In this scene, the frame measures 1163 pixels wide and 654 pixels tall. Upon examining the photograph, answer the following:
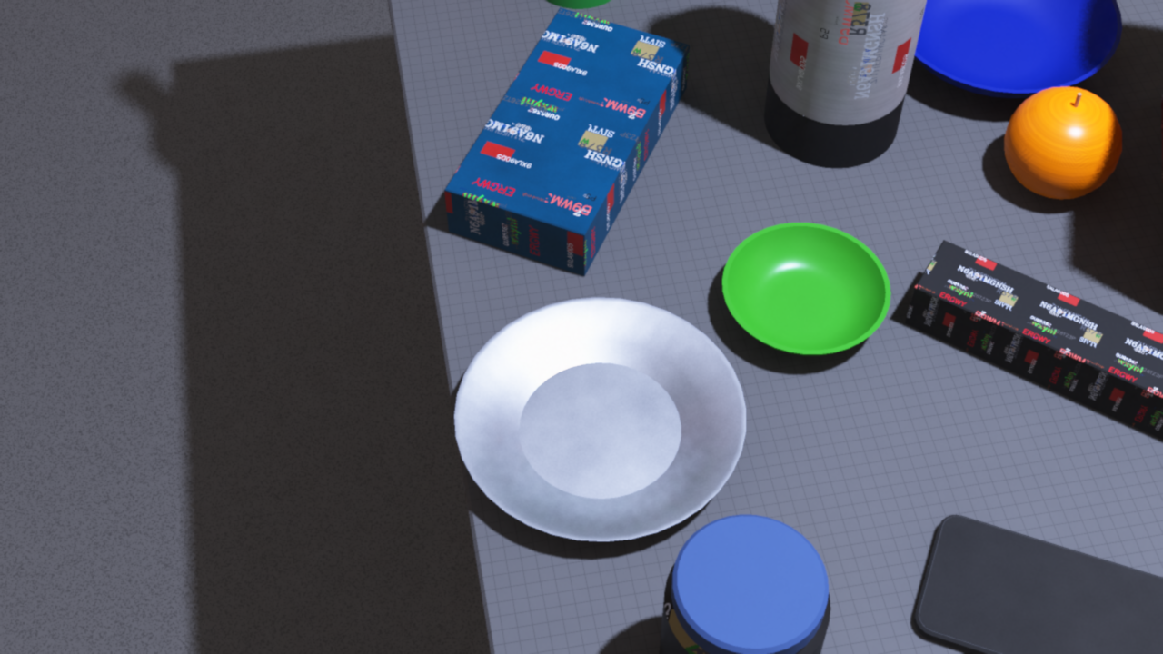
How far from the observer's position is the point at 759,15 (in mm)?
1105

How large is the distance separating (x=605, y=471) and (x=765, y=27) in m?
0.379

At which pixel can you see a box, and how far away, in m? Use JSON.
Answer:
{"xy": [568, 141], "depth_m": 0.979}

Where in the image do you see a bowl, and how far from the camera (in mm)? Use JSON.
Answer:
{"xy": [1017, 43], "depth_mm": 1082}

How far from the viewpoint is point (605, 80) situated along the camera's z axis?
3.316 ft

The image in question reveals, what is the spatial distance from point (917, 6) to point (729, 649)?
420 mm

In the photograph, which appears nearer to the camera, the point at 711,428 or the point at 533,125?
the point at 711,428

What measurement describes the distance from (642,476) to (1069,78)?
41.4 centimetres

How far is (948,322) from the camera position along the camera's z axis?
0.922 metres

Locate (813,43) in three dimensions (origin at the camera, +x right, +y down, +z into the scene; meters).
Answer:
(0.138, -0.169, 0.943)

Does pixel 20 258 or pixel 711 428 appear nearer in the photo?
pixel 711 428

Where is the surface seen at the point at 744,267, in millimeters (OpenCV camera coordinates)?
(98, -36, 953)

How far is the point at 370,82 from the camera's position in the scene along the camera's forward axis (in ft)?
6.795

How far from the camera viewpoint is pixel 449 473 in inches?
67.51

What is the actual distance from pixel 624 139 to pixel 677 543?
26.5 cm

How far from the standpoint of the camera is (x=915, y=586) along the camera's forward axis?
84.1 centimetres

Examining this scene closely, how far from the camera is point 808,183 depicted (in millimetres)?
1012

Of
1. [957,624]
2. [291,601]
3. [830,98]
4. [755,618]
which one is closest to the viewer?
[755,618]

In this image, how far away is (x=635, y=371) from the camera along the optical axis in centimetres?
92.0
